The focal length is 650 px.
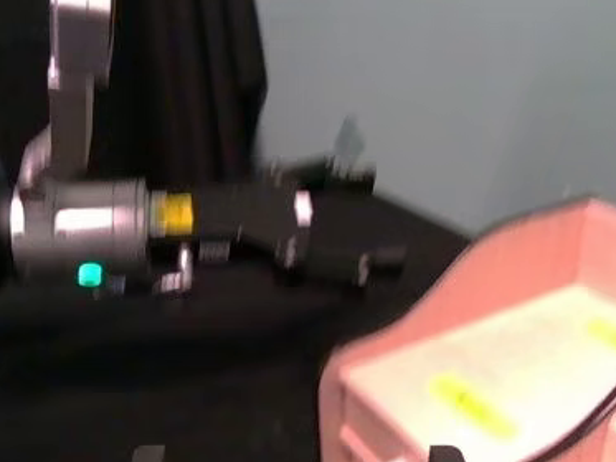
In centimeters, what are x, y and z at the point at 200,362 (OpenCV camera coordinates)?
(-8.2, 10.0, 48.7)

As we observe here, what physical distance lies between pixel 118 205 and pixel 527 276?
0.238 metres

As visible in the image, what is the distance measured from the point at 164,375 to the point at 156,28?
0.655m

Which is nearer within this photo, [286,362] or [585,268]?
[585,268]

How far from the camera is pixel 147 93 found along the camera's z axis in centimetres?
101.0

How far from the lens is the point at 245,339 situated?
515mm

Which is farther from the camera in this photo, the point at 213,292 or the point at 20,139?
the point at 20,139

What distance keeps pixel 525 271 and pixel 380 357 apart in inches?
4.10

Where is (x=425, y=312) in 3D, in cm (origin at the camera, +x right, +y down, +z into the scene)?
(6.2, 4.4, 34.9)

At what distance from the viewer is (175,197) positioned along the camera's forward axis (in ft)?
1.286

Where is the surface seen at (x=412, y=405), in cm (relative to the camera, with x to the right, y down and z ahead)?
(4.8, 8.2, 30.5)

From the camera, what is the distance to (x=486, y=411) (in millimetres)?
300

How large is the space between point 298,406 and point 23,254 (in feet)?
0.662

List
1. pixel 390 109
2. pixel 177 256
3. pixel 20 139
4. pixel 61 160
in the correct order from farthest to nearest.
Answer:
pixel 20 139
pixel 390 109
pixel 177 256
pixel 61 160

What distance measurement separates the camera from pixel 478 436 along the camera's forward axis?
28.5cm

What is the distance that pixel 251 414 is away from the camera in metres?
0.428

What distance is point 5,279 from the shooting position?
1.224ft

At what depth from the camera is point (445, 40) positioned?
0.667 meters

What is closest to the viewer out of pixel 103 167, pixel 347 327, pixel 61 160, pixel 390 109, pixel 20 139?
pixel 61 160

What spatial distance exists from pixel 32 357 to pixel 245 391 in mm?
181

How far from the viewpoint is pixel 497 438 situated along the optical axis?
284mm

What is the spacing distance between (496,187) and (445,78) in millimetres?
125
